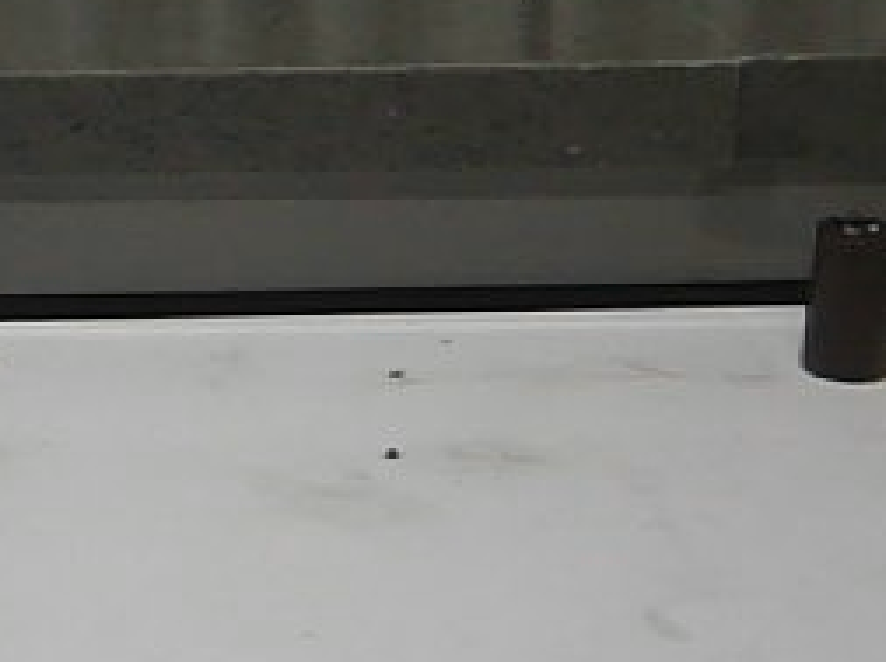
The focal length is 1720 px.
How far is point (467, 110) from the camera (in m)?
0.620
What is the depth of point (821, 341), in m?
0.586
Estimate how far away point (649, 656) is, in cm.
43.9
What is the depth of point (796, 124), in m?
0.625
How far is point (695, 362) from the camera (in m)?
0.612
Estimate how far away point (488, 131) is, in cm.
62.1
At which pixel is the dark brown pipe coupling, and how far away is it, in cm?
(856, 299), 57.7 cm
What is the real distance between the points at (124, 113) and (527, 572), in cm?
24.4
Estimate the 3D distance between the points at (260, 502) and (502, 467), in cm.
7.9
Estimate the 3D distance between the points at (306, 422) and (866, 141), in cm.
23.5
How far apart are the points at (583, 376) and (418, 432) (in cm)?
7.6
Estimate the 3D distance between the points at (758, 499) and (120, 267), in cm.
26.7
